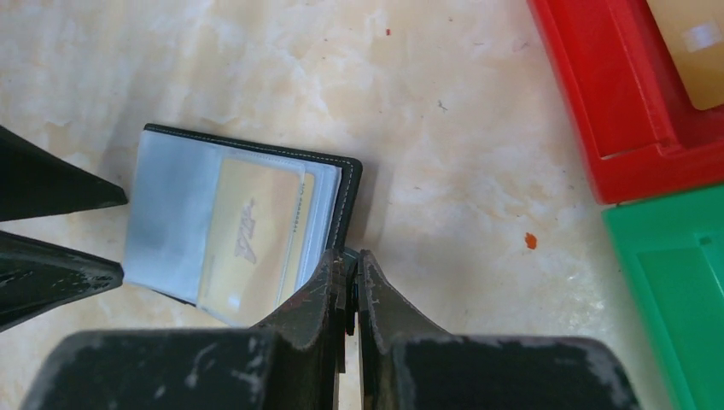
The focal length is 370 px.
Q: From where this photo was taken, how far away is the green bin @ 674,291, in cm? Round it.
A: 11 cm
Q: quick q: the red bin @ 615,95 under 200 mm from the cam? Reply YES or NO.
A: YES
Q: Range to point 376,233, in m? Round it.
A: 0.19 m
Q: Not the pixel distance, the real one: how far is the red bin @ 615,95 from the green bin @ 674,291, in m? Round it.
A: 0.06 m
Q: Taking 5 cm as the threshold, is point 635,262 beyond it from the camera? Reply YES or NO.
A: YES
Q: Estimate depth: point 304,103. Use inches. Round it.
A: 8 in
